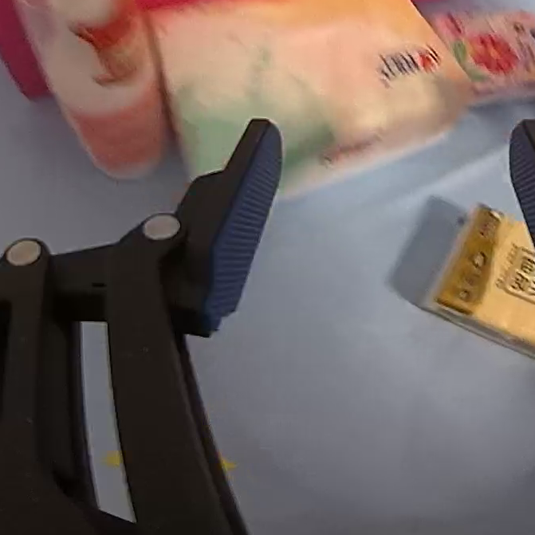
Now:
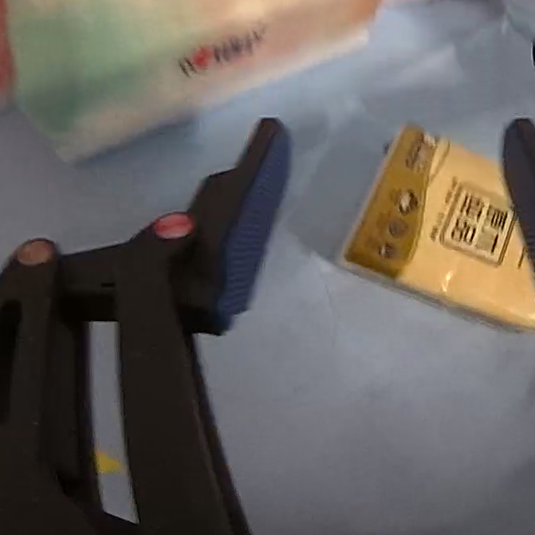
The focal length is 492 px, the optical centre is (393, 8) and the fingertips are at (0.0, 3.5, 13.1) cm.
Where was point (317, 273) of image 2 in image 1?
[406, 314]
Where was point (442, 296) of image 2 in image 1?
[503, 330]
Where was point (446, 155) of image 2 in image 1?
[508, 227]
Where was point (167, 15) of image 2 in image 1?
[313, 121]
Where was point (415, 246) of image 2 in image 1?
[485, 292]
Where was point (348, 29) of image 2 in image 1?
[438, 130]
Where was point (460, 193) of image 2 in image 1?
[518, 254]
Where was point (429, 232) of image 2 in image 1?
[495, 282]
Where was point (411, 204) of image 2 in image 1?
[482, 262]
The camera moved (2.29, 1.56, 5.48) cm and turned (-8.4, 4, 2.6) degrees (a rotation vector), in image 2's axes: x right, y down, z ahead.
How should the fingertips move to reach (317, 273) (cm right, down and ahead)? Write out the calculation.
Match in image 1: (406, 314)
Lens distortion: too large to triangulate
Depth ≈ 14.5 cm
Right of the camera ≈ -2.5 cm
Down from the camera ≈ 8.8 cm
From the fingertips = (right, down, depth) - fingertips = (-2.5, 8.8, 14.5) - (0.0, 3.5, 13.1) = (-2.5, 5.3, 1.4) cm
Between the fingers? no
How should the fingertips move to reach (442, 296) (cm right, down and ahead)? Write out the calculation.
Match in image 1: (503, 330)
Lens distortion: too large to triangulate
Depth ≈ 13.0 cm
Right of the camera ≈ 1.5 cm
Down from the camera ≈ 8.7 cm
From the fingertips = (right, down, depth) - fingertips = (1.5, 8.7, 13.0) - (0.0, 3.5, 13.1) = (1.5, 5.2, -0.1) cm
Between the fingers? no
